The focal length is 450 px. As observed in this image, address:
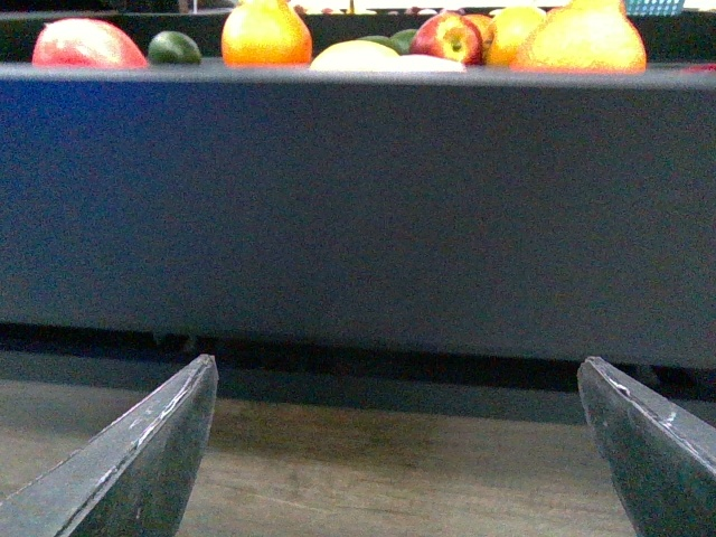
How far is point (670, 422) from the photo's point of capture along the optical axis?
0.247ft

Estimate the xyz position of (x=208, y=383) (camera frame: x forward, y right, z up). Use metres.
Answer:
(0.096, -0.032, -0.023)

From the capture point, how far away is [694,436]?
0.07 metres

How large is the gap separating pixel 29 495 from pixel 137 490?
0.57 inches

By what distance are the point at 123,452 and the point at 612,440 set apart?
0.09 m

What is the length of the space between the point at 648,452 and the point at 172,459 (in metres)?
0.09

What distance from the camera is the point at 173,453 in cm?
8.0

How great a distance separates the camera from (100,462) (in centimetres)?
6.6

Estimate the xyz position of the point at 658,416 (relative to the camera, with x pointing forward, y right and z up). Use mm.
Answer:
(77, 52, -25)

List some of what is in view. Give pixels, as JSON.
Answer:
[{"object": "pale yellow lemon", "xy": [355, 55]}]

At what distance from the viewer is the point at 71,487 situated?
0.06m

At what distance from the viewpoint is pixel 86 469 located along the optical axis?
0.212 feet

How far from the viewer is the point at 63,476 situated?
6.4cm

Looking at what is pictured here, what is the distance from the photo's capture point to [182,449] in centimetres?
8.4
